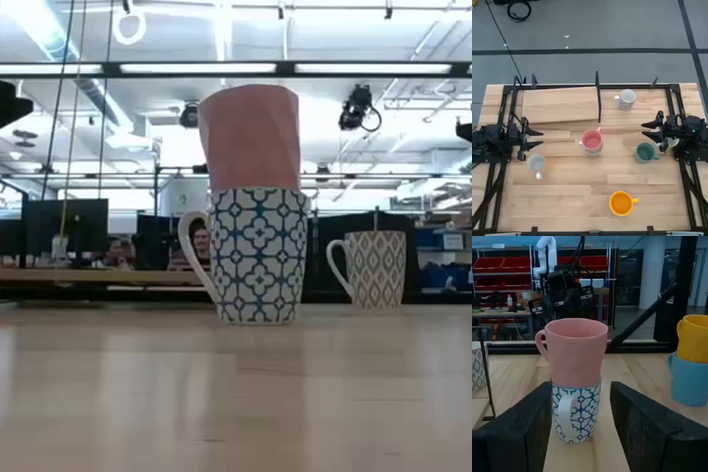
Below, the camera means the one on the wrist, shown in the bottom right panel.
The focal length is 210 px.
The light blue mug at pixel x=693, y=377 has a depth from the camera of 440 mm.
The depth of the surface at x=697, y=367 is 428 mm.
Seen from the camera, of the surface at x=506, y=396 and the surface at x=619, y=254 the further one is the surface at x=619, y=254.
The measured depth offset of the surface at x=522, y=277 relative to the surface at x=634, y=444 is 3520 mm.
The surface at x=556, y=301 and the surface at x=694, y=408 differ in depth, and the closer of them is the surface at x=694, y=408.
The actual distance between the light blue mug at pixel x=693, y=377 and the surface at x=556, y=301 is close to 368 mm.
